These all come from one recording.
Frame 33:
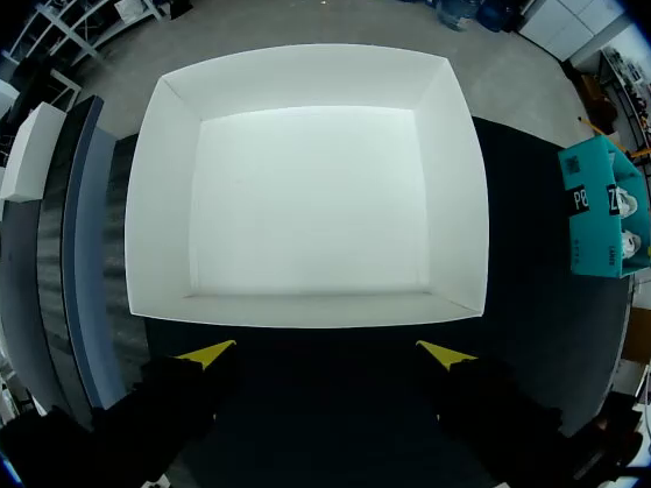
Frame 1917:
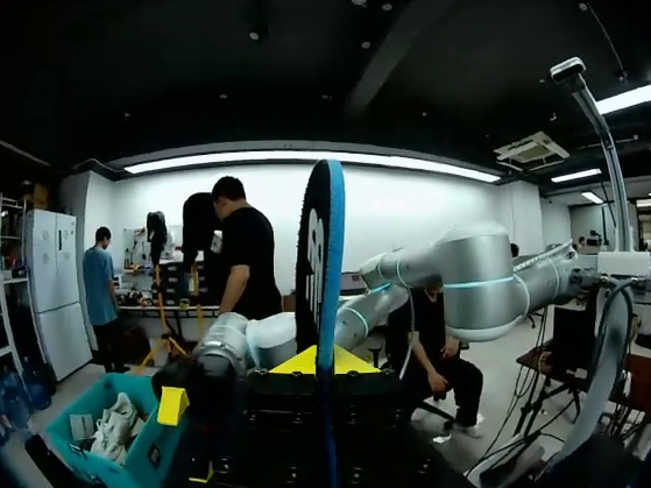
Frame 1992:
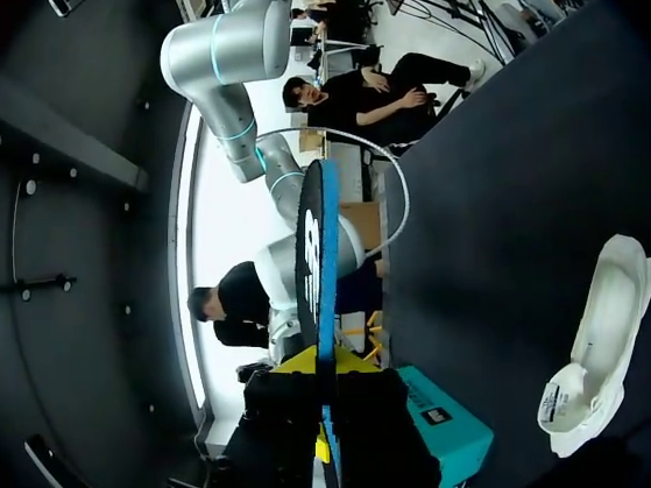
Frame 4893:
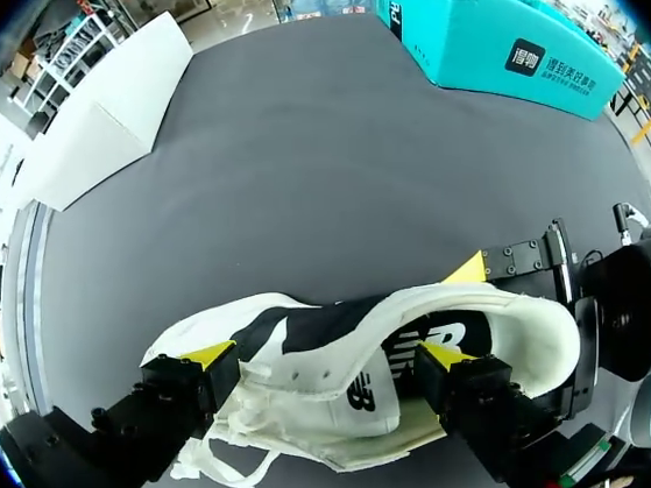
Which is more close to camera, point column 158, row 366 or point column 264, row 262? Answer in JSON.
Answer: {"answer": "point column 158, row 366"}
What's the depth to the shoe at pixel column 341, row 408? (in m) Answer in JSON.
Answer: {"answer_m": 0.090}
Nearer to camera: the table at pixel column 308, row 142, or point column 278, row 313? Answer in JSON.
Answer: {"answer": "point column 278, row 313"}
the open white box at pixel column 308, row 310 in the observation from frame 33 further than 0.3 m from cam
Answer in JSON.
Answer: {"answer": false}
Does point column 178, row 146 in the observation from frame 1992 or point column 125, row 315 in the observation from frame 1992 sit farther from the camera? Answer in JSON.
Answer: {"answer": "point column 178, row 146 in the observation from frame 1992"}
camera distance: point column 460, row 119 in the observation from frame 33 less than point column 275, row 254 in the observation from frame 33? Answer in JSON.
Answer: {"answer": true}
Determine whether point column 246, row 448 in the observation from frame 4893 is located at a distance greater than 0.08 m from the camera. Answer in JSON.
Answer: {"answer": true}
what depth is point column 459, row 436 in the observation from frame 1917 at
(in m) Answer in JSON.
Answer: {"answer_m": 1.076}
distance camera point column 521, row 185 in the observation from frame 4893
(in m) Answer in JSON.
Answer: {"answer_m": 0.191}
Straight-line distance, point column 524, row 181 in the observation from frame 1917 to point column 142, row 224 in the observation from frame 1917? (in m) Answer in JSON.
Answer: {"answer_m": 6.901}
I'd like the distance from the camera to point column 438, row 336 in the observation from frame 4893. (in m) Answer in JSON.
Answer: {"answer_m": 0.135}
